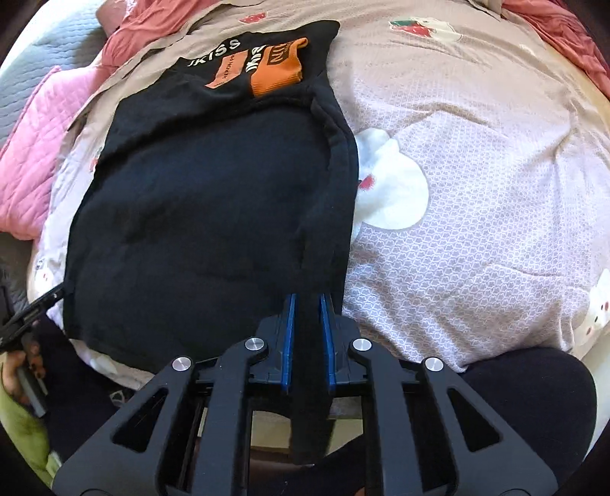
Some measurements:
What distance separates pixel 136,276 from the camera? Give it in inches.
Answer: Around 7 in
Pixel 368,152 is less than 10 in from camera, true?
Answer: Yes
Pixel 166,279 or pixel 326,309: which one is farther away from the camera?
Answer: Pixel 166,279
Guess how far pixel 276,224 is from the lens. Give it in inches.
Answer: Around 6 in
